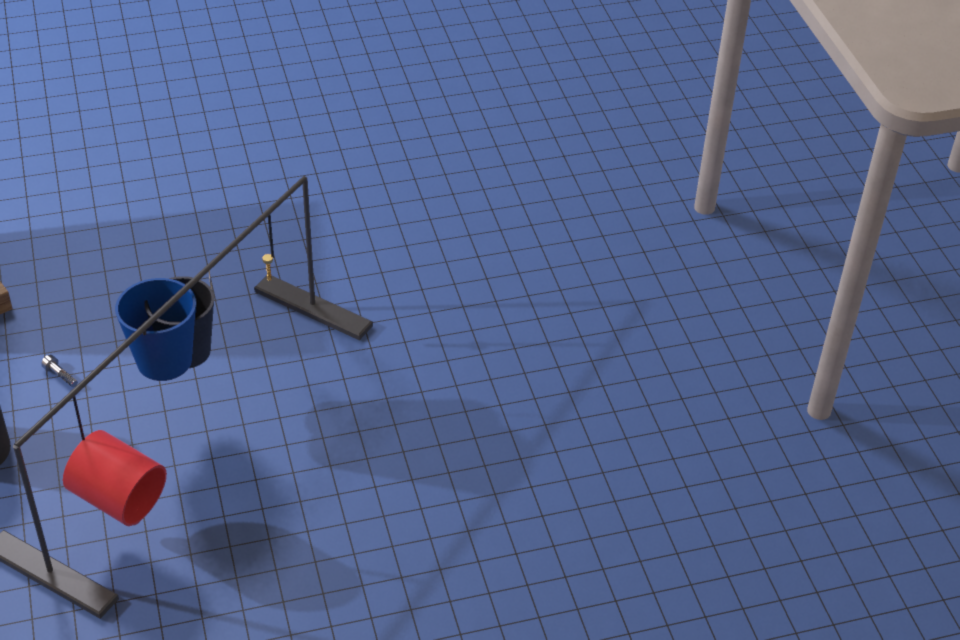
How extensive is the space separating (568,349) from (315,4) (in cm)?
82.1

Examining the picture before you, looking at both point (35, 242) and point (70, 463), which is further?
point (35, 242)

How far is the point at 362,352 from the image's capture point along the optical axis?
6.417 ft

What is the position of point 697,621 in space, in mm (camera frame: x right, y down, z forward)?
(230, 319, 1691)

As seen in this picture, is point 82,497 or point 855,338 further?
point 855,338

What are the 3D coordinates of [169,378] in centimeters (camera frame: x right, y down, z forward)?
(-34.0, 6.4, 175.0)

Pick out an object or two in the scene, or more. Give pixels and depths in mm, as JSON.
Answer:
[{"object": "bolt", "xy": [53, 366], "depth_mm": 1906}, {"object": "mug", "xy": [114, 477], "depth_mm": 1635}]

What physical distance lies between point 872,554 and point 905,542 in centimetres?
4.3

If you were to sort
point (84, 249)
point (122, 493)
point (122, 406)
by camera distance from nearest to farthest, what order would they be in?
point (122, 493) → point (122, 406) → point (84, 249)

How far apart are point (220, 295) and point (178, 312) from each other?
0.261 metres

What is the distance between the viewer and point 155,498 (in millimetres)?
1694

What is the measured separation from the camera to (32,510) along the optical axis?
1.623 metres

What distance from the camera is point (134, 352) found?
1.724m

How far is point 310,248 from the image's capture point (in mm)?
1928

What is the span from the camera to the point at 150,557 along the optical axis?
1.730 m

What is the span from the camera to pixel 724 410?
190.5cm

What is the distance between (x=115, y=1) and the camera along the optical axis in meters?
2.473

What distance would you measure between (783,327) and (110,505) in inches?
34.00
